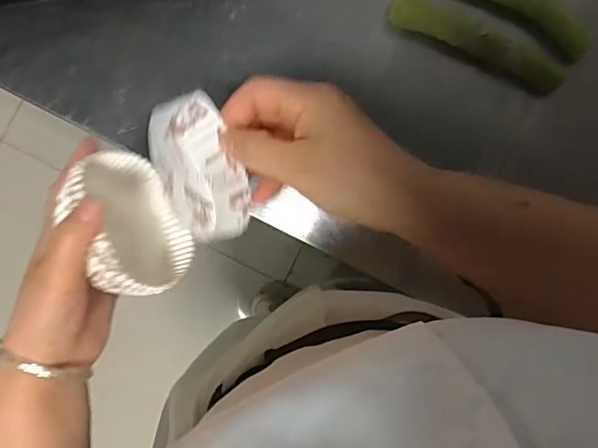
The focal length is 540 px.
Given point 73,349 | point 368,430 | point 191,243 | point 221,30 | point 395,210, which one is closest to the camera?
point 368,430

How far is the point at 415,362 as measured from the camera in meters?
0.230

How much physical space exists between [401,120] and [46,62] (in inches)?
15.00

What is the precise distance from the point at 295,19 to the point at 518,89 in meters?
0.255

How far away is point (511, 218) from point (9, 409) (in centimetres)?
32.7

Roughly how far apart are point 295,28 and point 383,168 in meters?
0.336

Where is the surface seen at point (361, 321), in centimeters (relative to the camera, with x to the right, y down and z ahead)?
(4.7, 7.3, 39.9)

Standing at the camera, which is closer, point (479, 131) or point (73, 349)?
point (73, 349)

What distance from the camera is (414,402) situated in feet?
0.696

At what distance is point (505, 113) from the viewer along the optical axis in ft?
1.926

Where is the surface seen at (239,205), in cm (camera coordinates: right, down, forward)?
(-3.7, -1.2, 34.5)

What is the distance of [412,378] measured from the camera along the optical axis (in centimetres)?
22.2

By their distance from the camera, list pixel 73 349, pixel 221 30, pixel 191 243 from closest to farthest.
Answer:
1. pixel 73 349
2. pixel 191 243
3. pixel 221 30

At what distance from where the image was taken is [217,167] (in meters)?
0.326

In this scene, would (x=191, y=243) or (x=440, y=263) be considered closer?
(x=440, y=263)

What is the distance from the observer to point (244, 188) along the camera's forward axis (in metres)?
0.342

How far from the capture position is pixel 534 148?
23.35 inches

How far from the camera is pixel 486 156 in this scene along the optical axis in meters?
0.585

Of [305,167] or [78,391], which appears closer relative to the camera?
[305,167]

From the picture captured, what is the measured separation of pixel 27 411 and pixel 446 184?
0.965ft

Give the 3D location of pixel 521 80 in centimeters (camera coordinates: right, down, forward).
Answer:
(24.5, -15.7, 58.3)

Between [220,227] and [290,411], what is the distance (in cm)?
14.8

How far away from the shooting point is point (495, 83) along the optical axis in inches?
23.05
